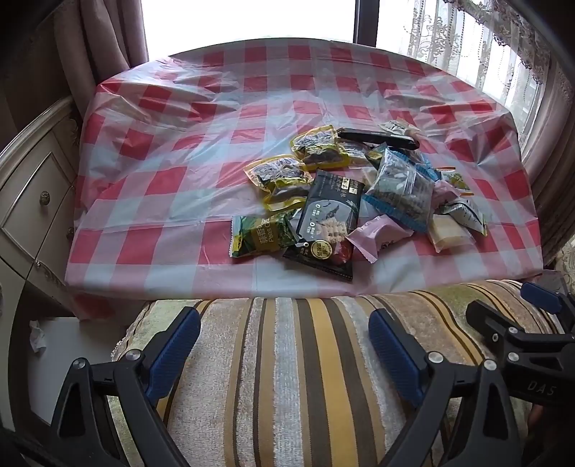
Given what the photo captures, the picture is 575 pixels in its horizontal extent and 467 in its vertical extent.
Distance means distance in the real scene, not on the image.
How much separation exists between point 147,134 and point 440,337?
19.65 inches

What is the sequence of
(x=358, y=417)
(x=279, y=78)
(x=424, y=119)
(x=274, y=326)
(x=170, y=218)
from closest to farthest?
1. (x=358, y=417)
2. (x=274, y=326)
3. (x=170, y=218)
4. (x=424, y=119)
5. (x=279, y=78)

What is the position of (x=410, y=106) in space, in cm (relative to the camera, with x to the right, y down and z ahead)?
(30.9, -34.6, 39.6)

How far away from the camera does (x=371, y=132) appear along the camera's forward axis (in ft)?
0.975

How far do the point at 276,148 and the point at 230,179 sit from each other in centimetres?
9.2

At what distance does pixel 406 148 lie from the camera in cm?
26.2

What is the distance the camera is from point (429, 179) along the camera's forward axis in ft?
0.748

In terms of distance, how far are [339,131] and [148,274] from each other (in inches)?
12.82

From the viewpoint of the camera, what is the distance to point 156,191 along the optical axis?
0.273m

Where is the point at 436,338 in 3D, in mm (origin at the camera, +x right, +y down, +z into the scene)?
(94, 56, 104)

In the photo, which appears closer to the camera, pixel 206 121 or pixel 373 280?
pixel 373 280

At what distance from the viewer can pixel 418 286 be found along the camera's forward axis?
0.189 metres

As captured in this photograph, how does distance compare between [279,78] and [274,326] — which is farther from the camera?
[279,78]

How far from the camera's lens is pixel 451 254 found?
206 millimetres

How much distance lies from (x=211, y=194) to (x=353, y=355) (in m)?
0.237

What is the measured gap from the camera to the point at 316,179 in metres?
0.245

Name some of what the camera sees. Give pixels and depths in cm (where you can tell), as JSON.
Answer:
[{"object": "red-and-white checked tablecloth", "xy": [179, 144], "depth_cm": 34.3}, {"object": "cream drawer cabinet", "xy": [32, 201]}, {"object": "striped cushion", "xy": [287, 377], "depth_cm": 9.7}, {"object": "black cracker packet", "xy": [330, 208], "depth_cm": 22.3}]

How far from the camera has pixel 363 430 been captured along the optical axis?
66mm
